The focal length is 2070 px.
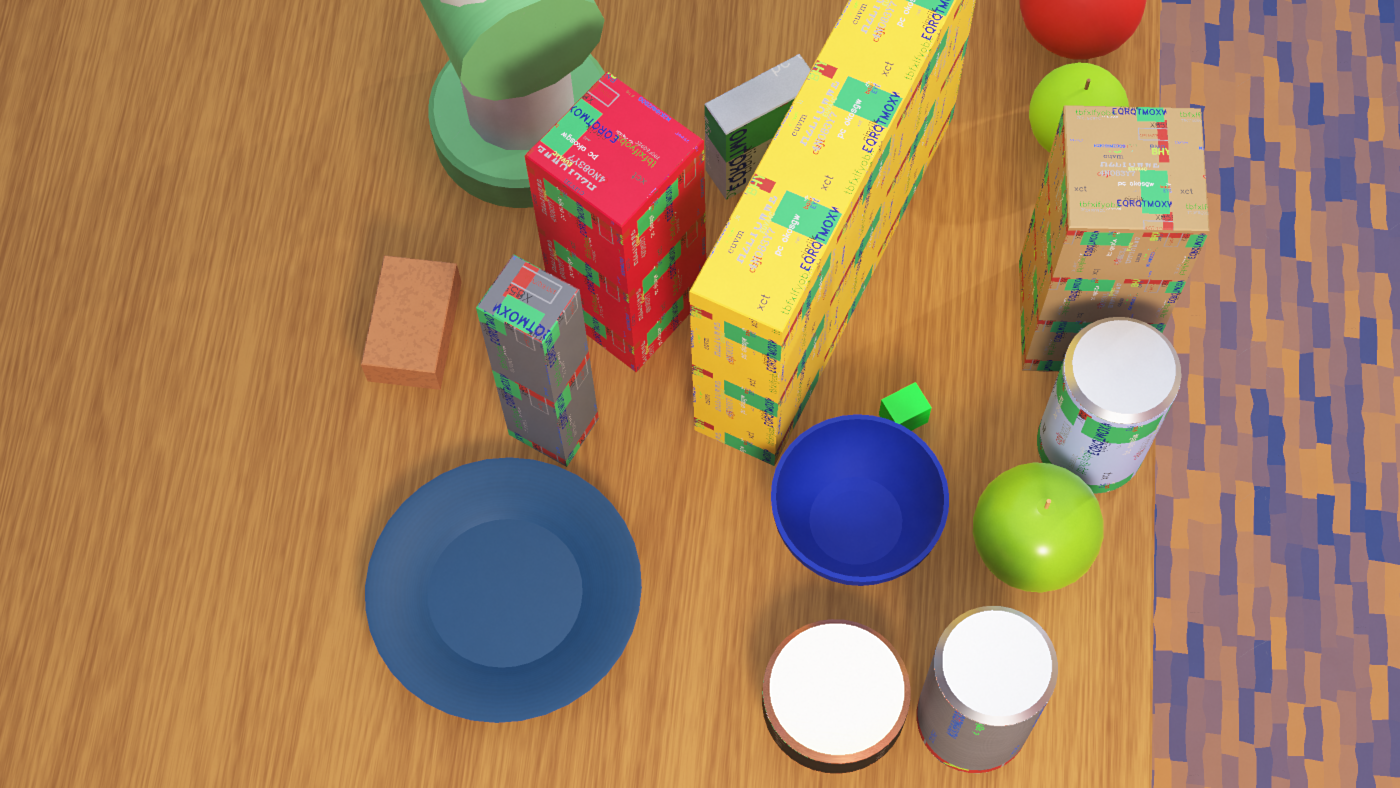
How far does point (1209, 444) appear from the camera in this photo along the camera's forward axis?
2029 millimetres

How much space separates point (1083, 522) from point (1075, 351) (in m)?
0.101

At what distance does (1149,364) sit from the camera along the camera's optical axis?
1172 mm

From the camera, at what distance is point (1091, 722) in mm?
1216

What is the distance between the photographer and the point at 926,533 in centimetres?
123.9

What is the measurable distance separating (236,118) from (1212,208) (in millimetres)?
1121

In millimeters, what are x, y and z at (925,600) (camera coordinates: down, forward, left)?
(124, 1247, -135)

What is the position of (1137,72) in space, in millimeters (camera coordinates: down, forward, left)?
(-215, 1388, -293)

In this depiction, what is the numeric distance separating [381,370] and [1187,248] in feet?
1.614

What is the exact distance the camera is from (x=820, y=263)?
1.120 metres

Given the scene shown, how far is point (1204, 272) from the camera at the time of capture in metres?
2.102

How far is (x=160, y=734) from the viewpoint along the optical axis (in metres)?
1.220

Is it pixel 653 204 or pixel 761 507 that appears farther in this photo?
pixel 761 507

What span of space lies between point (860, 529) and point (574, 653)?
0.620ft

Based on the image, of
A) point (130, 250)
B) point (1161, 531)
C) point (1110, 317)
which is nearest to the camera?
point (1110, 317)

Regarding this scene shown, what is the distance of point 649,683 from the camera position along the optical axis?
1.229 metres

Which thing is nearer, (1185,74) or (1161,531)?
(1161,531)

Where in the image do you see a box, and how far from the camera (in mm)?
(539, 359), 1136 mm
